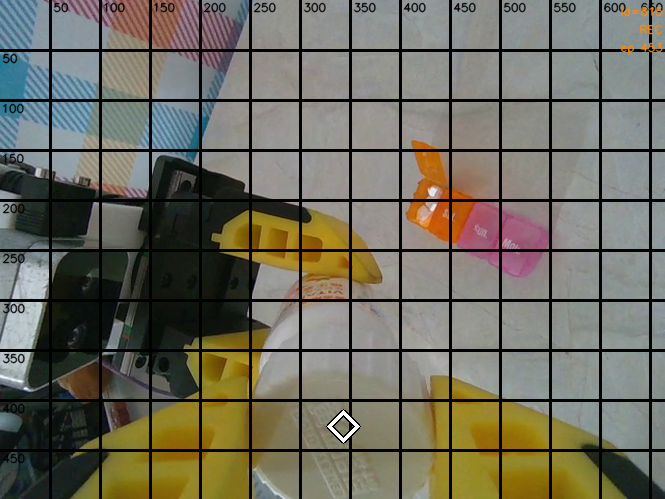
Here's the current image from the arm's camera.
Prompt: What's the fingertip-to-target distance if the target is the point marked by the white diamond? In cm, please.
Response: about 1.2 centimeters

